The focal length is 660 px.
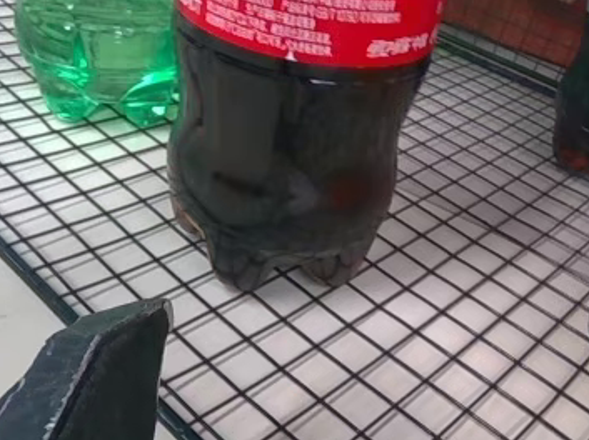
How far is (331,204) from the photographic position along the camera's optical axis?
6.62 inches

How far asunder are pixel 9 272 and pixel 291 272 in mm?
82

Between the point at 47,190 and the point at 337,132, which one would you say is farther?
the point at 47,190

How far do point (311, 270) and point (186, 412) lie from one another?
0.059m

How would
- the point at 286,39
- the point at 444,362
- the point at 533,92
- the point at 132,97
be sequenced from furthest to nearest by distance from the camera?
the point at 533,92 → the point at 132,97 → the point at 444,362 → the point at 286,39

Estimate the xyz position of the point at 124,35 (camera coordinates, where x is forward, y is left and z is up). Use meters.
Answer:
(0.234, 0.059, 0.064)

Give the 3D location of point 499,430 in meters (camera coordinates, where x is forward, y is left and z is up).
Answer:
(0.168, -0.054, -0.056)

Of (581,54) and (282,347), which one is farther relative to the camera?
(581,54)

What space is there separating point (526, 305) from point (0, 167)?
18.5cm

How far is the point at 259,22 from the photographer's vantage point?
0.468 ft

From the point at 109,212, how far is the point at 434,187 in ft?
0.412

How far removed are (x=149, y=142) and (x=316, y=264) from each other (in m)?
0.104

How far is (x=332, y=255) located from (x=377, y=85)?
0.167ft

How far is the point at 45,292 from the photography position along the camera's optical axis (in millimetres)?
185

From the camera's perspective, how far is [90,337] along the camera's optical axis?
0.078m

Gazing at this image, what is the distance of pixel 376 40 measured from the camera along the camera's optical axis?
0.478 ft

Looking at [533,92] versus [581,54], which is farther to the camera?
[533,92]

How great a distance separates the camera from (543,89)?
0.360 meters

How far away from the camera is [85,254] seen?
0.202 meters

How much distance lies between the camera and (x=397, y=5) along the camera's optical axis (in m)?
0.143

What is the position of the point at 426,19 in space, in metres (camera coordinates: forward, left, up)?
(0.151, -0.030, 0.046)

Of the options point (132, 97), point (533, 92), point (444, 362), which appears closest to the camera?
point (444, 362)

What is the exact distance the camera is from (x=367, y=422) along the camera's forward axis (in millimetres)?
165
